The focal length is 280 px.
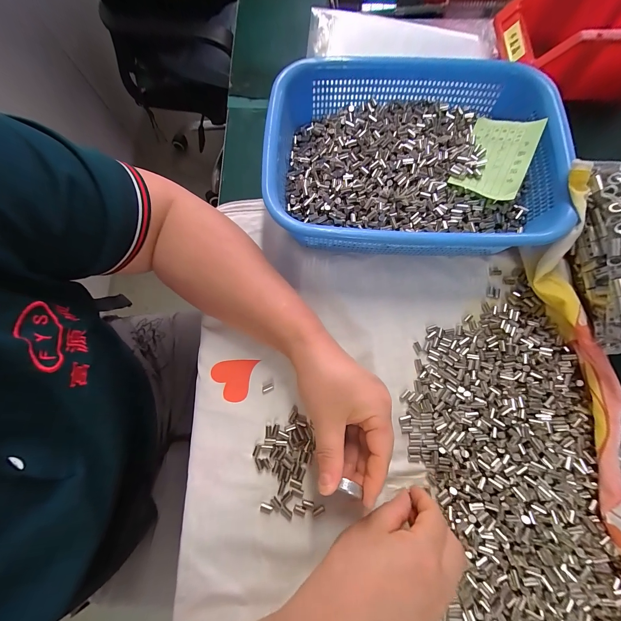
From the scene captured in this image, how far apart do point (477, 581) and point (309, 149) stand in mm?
438

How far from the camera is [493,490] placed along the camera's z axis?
240 mm

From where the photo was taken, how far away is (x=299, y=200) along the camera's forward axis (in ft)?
1.00

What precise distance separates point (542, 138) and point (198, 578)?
51.7 cm

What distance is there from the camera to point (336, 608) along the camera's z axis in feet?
0.58

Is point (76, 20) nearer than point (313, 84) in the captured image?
No

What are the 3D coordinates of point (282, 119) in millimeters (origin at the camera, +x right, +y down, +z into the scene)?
(-31, -210, 307)

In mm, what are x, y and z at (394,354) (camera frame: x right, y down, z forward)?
(86, 45, 288)

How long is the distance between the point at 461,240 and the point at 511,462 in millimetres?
197

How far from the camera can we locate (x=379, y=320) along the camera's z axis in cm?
29.6

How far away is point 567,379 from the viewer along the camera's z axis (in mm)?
262

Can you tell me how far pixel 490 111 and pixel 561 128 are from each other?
8.4 cm

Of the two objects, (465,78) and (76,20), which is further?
(76,20)

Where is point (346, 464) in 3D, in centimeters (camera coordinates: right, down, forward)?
(3.1, 13.1, 23.8)

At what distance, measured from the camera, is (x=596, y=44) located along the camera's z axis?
28.7 centimetres

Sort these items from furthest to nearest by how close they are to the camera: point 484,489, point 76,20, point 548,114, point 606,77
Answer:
point 76,20, point 606,77, point 548,114, point 484,489

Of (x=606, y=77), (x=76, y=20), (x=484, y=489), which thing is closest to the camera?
(x=484, y=489)

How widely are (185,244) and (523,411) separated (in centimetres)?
34.1

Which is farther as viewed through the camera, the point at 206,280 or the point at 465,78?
the point at 465,78

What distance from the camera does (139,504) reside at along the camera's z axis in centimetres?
33.5

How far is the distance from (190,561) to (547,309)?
411 millimetres

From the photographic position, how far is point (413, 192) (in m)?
0.29

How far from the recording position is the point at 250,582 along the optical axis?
0.24 meters
